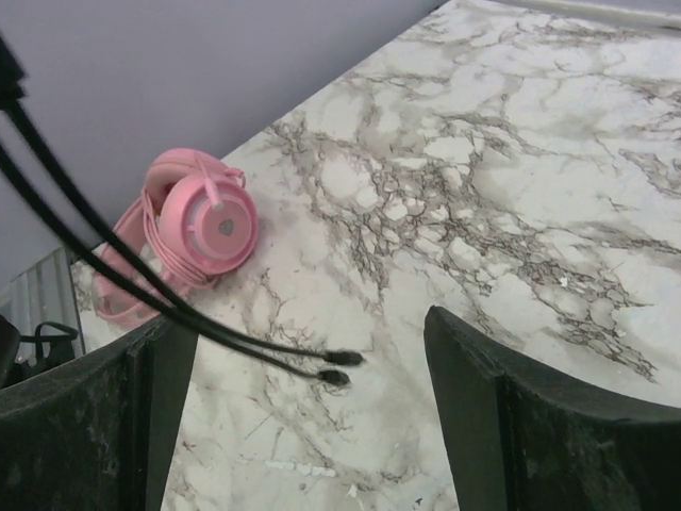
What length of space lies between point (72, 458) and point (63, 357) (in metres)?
0.513

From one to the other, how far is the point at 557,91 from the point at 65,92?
1.900ft

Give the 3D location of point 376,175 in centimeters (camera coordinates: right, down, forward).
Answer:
(3.9, -9.0, 52.0)

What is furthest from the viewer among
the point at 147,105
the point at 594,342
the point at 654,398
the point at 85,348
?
the point at 147,105

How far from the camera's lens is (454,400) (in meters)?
0.115

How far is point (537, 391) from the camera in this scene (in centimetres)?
7.9

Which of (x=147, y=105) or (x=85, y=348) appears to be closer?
(x=85, y=348)

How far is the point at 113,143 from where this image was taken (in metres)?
0.621

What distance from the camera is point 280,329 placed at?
0.431 metres

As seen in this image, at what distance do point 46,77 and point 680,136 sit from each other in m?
0.676

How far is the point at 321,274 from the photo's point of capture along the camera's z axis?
456 millimetres

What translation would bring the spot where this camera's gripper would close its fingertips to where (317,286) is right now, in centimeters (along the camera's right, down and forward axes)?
(-1.2, 1.1, 29.9)

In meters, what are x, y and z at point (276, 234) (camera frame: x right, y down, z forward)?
(-0.072, -0.023, 0.516)

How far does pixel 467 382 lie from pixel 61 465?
82 millimetres

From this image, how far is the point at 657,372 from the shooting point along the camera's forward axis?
11.92 inches

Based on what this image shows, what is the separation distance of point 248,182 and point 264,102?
17.1 cm

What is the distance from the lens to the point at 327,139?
0.597 m

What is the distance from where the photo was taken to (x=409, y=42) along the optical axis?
0.680 m

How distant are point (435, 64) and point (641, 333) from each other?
0.435 metres

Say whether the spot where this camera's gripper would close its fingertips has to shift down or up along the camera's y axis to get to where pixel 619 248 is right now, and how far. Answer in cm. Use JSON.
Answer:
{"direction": "up", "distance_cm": 2.5}

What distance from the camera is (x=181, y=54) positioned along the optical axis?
0.606 meters

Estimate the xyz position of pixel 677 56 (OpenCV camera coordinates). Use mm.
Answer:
(339, -200, 474)

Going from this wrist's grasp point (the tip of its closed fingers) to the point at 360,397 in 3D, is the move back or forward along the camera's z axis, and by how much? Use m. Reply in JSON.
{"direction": "forward", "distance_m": 0.213}

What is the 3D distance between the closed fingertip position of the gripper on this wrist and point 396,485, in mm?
219

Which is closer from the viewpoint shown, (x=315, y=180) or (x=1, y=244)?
(x=315, y=180)

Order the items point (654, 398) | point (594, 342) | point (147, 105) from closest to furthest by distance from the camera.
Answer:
point (654, 398), point (594, 342), point (147, 105)
